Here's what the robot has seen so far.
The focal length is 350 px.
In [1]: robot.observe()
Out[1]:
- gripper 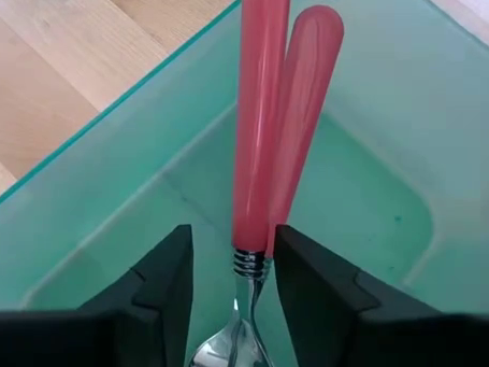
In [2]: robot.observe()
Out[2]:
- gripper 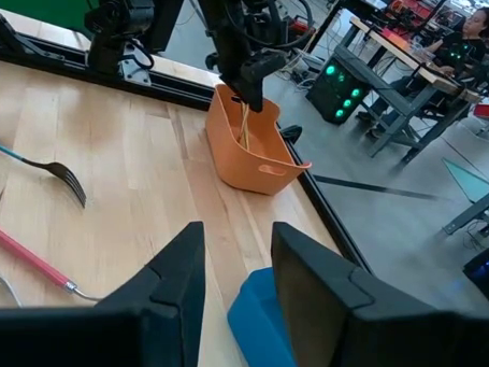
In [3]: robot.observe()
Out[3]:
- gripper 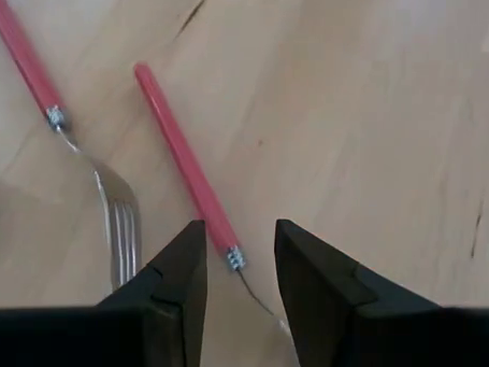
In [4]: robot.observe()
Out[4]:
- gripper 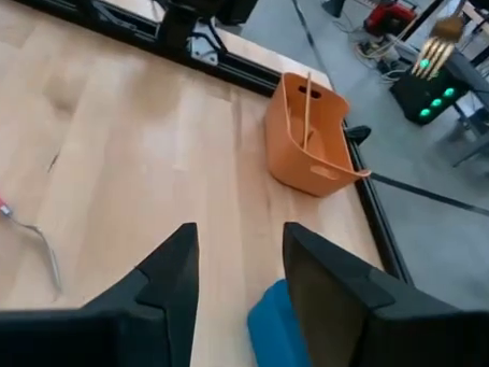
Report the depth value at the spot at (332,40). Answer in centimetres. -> 379.7 centimetres
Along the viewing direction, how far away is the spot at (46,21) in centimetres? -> 50.9 centimetres
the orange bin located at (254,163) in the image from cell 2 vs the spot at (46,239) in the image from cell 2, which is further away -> the orange bin located at (254,163) in the image from cell 2
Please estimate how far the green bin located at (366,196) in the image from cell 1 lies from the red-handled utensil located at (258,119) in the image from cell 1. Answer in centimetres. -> 9.3 centimetres
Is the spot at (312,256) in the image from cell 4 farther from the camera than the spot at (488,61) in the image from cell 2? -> no
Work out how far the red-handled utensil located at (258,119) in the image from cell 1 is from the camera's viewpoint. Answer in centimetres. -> 9.6 centimetres
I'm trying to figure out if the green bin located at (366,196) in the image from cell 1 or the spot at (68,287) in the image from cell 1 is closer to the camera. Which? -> the spot at (68,287) in the image from cell 1
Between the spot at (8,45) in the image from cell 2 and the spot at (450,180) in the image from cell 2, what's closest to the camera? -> the spot at (8,45) in the image from cell 2
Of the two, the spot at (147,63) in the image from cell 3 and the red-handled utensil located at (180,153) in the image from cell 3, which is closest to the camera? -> the red-handled utensil located at (180,153) in the image from cell 3
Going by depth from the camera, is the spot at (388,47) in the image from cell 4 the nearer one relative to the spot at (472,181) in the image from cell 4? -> no
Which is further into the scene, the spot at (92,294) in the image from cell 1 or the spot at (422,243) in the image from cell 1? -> the spot at (422,243) in the image from cell 1
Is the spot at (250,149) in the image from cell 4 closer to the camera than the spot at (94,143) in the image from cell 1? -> no
